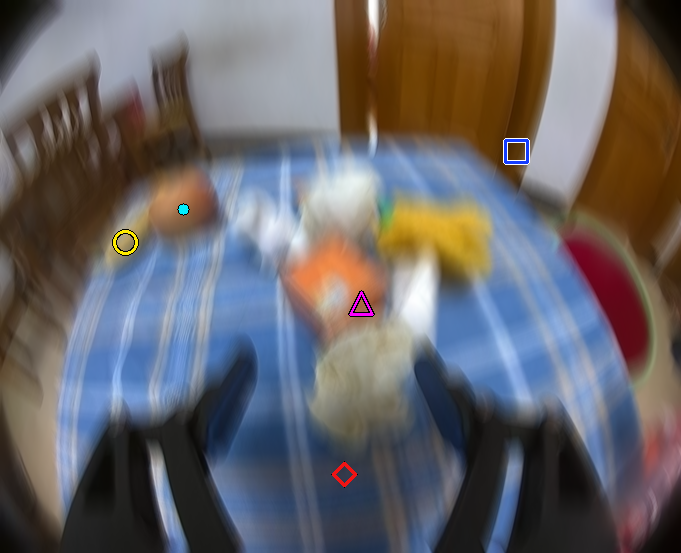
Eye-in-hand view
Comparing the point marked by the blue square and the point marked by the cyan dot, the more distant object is the point marked by the blue square.
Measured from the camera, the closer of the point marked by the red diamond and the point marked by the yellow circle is the point marked by the red diamond.
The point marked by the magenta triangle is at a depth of 5.2 inches.
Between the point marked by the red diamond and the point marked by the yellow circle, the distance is 11.5 inches.
